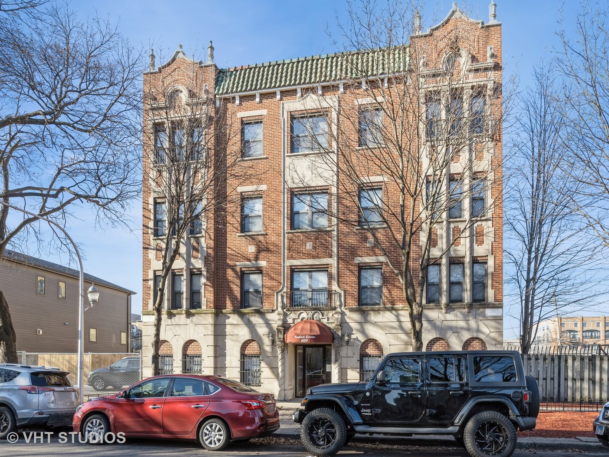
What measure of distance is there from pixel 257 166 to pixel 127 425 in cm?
1238

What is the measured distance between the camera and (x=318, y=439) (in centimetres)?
1129

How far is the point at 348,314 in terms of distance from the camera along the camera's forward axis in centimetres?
2138

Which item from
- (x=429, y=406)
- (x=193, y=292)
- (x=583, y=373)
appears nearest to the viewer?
(x=429, y=406)

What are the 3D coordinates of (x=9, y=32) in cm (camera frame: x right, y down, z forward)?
(-704, -468, 1451)

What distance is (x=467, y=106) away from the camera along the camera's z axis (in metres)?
16.2

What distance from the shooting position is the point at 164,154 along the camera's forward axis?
21859 millimetres

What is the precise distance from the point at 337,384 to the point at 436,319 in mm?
9584

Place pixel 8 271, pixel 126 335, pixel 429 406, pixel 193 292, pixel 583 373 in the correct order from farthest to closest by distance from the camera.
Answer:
pixel 126 335 → pixel 8 271 → pixel 193 292 → pixel 583 373 → pixel 429 406

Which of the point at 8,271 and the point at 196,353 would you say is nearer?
the point at 196,353

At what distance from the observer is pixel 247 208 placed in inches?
911

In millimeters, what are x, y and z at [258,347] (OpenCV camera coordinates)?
(-1683, 4407, 22267)

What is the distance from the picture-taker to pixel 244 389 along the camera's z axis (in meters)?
12.7

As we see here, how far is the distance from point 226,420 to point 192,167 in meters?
10.6

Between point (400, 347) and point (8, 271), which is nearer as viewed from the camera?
point (400, 347)

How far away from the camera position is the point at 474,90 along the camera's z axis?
1733 centimetres

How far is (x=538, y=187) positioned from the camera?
68.2ft

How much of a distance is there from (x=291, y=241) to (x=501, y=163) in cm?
825

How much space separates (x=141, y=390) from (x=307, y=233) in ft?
34.8

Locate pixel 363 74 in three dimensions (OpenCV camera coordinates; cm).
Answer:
(157, -411, 1600)

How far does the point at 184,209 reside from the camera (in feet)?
64.5

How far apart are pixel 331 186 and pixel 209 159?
447 cm
